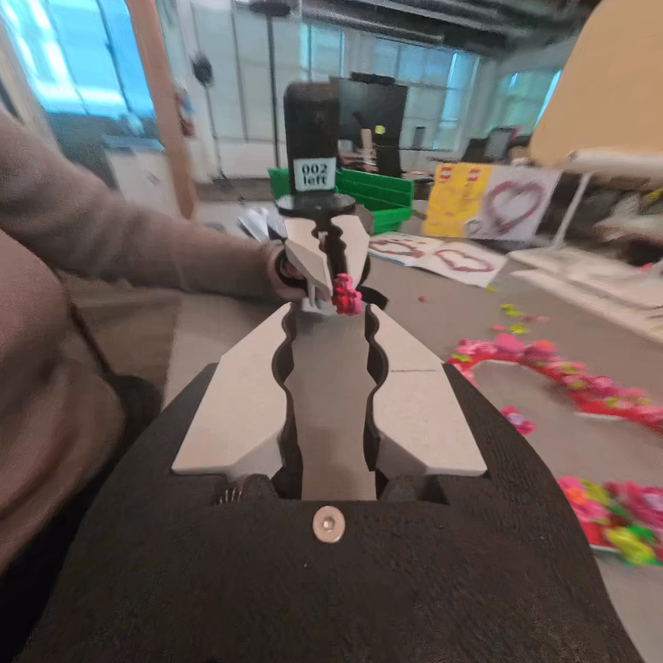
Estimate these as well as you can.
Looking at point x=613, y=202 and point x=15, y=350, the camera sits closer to point x=15, y=350.
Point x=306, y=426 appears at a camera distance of 20.3 cm.
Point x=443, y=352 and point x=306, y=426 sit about 16.0 cm from each other.
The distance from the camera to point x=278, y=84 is 450.8 cm.
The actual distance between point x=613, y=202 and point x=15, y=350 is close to 513.0 cm.
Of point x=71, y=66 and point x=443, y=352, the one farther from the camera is point x=71, y=66.
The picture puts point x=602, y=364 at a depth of 27.5 cm.
